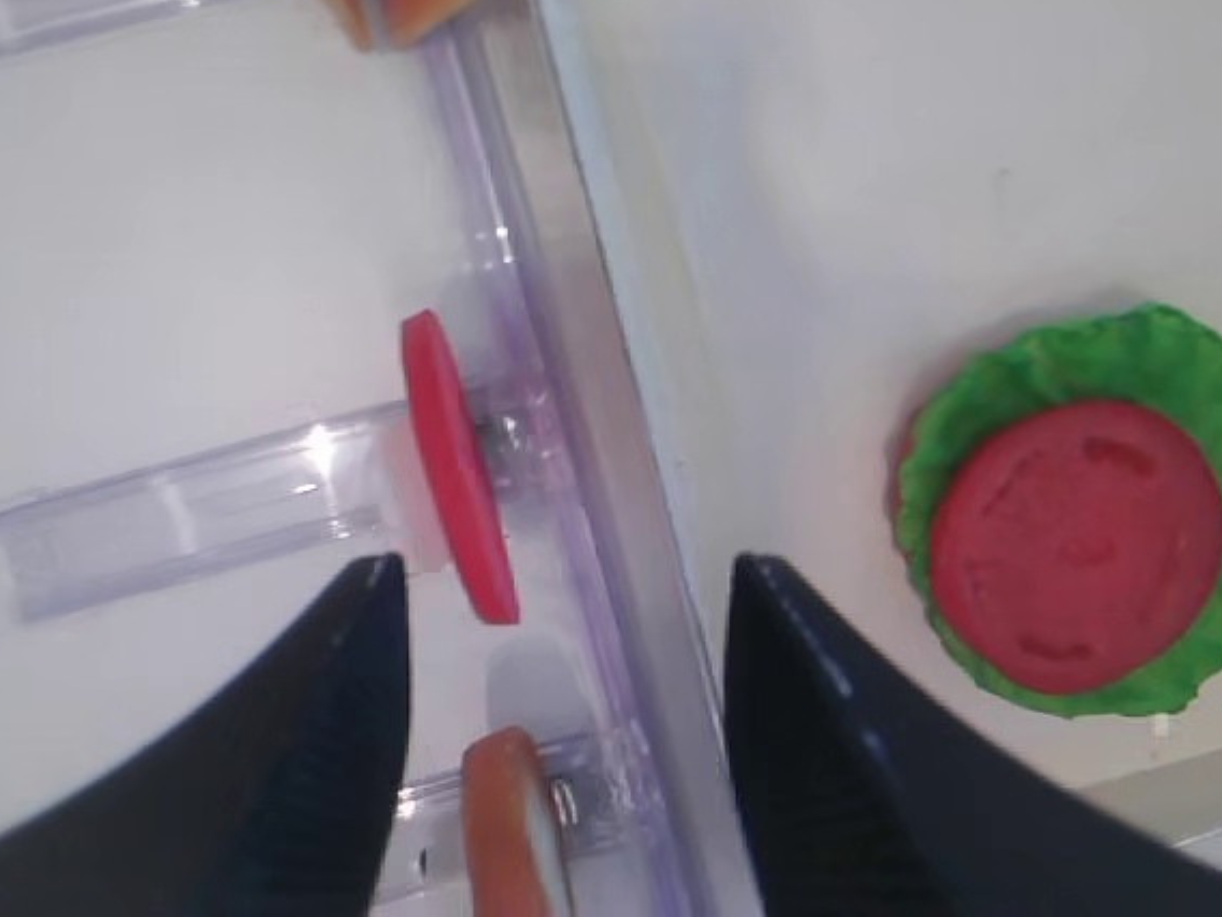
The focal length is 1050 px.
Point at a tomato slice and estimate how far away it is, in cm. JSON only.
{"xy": [1081, 528], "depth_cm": 28.9}
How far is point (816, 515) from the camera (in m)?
0.316
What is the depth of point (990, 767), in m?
0.076
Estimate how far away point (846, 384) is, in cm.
30.9
